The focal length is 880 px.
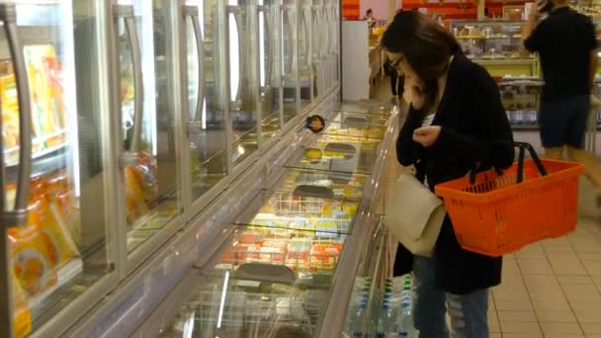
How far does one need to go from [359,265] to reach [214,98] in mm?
835

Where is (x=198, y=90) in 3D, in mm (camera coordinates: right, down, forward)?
(-314, -241, 2697)

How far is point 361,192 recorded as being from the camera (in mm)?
4074

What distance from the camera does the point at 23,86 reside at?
1408mm

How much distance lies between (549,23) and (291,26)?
266cm

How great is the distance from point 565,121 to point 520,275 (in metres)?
1.66

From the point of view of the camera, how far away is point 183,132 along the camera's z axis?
2.69 m

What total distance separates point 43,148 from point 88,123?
199 mm

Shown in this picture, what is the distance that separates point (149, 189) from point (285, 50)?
8.28 feet

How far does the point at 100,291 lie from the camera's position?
79.5 inches

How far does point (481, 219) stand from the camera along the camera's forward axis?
9.75 ft

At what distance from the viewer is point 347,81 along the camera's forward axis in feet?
28.3

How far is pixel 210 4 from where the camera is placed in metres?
3.22

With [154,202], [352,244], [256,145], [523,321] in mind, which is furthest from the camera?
[523,321]

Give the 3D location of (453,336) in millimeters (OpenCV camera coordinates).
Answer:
(598, 656, 3439)

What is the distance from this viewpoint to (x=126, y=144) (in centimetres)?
232

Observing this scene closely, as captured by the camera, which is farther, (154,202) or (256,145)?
(256,145)

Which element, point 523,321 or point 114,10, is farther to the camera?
point 523,321

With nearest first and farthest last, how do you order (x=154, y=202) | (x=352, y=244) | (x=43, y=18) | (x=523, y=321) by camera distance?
(x=43, y=18), (x=154, y=202), (x=352, y=244), (x=523, y=321)

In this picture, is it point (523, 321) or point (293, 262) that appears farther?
point (523, 321)

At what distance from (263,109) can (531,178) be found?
157cm

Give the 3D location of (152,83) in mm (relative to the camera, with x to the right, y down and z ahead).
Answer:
(-431, -249, 2561)

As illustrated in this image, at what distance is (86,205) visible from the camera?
211 centimetres
